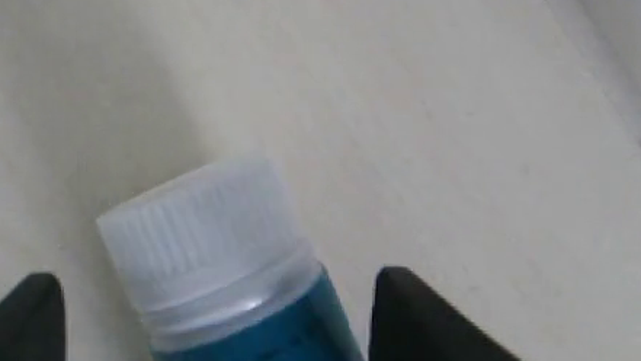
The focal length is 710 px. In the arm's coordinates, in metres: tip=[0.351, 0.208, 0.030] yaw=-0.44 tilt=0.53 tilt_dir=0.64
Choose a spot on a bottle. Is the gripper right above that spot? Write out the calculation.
Bottle: pixel (231, 293)
Spot straight below the gripper: (216, 316)
Gap right in the image ~ 0.004 m
Gap up in the image ~ 0.003 m
Image right, in the arm's axes = (cos(yaw), sin(yaw)) = (cos(-0.44), sin(-0.44)) = (0.905, -0.426)
Image up, in the arm's axes = (-sin(yaw), cos(yaw)) = (0.426, 0.905)
Move = gap right * image right + gap up * image up = 0.004 * (0.905, -0.426) + 0.003 * (0.426, 0.905) = (0.005, 0.001) m
New position = tip + move = (0.351, 0.208) + (0.005, 0.001) = (0.356, 0.209) m
Distance to move = sqrt(0.005**2 + 0.001**2) = 0.005 m
Lined up (within 0.02 m)? 0.005 < 0.02, so yes
